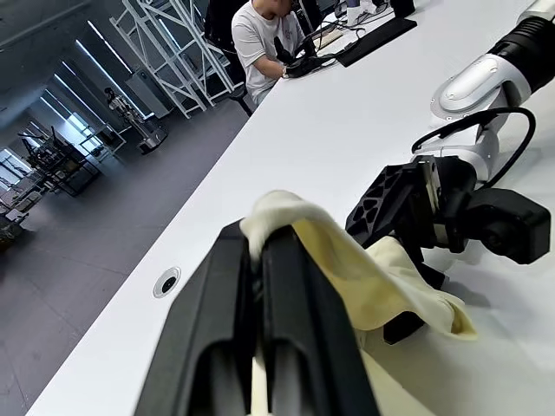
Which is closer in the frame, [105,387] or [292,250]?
[292,250]

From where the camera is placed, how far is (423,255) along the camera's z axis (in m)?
0.29

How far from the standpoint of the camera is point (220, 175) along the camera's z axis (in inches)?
29.61

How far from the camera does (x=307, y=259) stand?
6.7 centimetres

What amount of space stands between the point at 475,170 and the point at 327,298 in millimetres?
265

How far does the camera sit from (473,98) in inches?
10.37

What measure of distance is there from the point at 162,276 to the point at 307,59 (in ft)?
3.01

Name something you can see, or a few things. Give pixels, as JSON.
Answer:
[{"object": "T-shirt", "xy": [348, 269]}]

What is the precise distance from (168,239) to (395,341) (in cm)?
54.5

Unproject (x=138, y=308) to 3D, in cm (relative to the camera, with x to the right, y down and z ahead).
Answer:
(-26.9, 17.4, 51.3)

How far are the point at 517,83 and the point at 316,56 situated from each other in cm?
89.1

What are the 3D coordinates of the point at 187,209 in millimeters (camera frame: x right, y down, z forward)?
(-240, -29, 709)

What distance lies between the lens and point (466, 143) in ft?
0.84

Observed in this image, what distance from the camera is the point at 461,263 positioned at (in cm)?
27.2

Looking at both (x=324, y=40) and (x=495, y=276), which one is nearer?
(x=495, y=276)

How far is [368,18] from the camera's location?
41.42 inches

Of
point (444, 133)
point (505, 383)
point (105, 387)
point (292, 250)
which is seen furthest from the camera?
point (105, 387)

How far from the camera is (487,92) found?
0.26 meters
